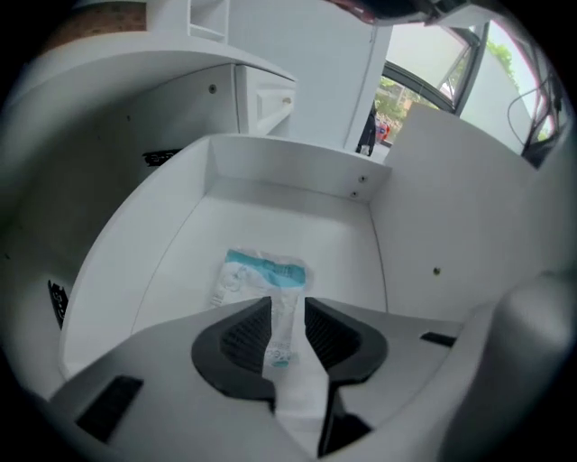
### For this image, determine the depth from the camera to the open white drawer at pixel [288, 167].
208 mm.

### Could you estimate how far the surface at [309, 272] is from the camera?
155 mm.

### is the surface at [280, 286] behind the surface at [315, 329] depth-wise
Yes.

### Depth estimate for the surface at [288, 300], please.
124 mm.

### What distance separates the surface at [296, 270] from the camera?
140 mm.

